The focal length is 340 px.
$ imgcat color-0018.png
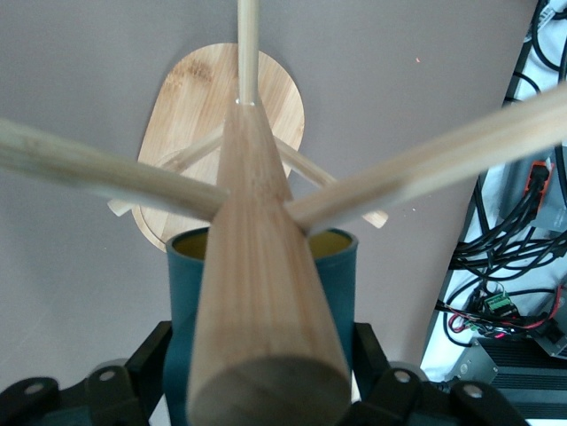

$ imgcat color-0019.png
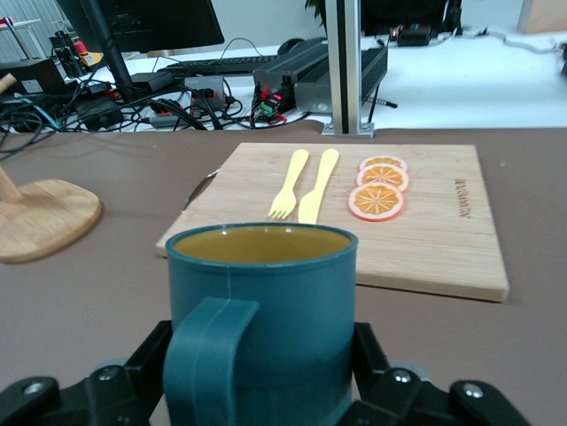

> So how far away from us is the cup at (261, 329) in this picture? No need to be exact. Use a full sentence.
The photo places the cup at (261, 329) at a depth of 11 cm.
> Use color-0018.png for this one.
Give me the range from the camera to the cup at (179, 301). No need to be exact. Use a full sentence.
The distance from the camera to the cup at (179, 301) is 12 cm.
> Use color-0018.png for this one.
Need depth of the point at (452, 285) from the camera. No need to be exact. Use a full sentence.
The point at (452, 285) lies at roughly 47 cm from the camera.
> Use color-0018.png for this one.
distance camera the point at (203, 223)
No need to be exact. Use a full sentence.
In camera coordinates, the point at (203, 223) has a depth of 35 cm.
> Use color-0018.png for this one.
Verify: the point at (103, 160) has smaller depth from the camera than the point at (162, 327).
Yes.
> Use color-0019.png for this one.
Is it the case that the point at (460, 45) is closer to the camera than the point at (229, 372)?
No.
